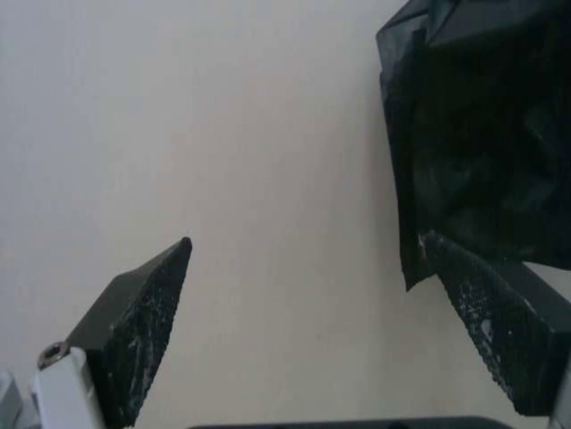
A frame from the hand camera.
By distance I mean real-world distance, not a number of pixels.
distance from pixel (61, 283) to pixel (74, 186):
12 cm
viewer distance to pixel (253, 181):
45 cm
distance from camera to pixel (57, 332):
45 cm
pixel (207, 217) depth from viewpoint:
45 cm
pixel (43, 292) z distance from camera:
44 cm
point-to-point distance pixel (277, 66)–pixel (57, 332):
46 cm
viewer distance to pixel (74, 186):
43 cm
